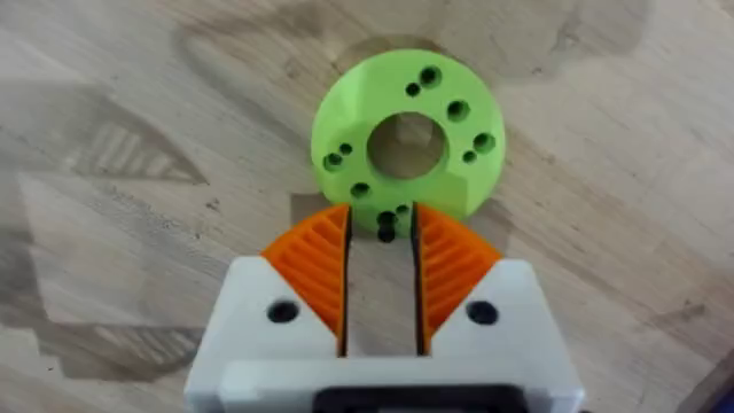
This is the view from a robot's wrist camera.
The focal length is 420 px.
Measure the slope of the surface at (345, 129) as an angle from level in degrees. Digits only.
3

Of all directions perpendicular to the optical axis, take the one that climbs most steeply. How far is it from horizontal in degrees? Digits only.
22

